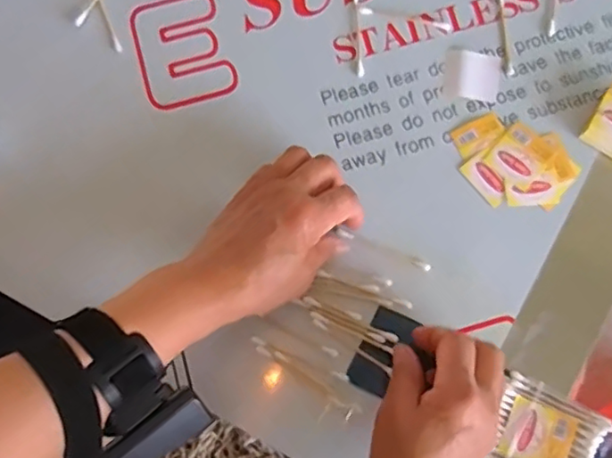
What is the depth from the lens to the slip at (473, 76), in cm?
46.7
